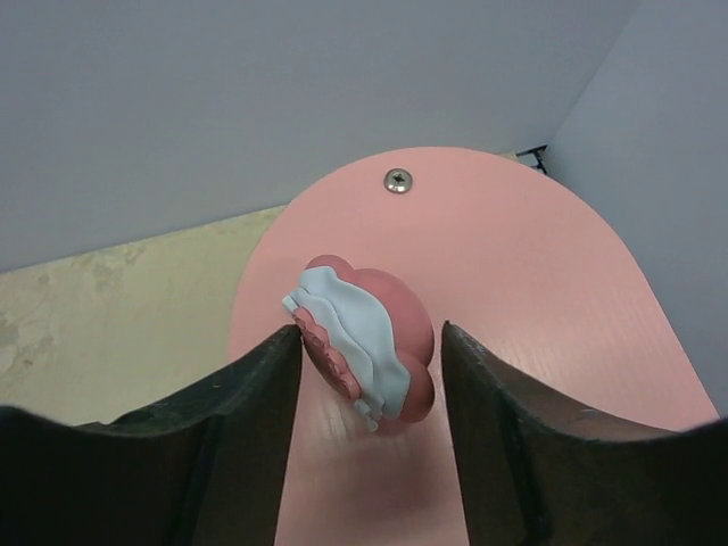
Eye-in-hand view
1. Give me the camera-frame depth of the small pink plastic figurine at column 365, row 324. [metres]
Around 0.119 m.
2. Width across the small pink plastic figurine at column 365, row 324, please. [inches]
Probably around 1.4 in.
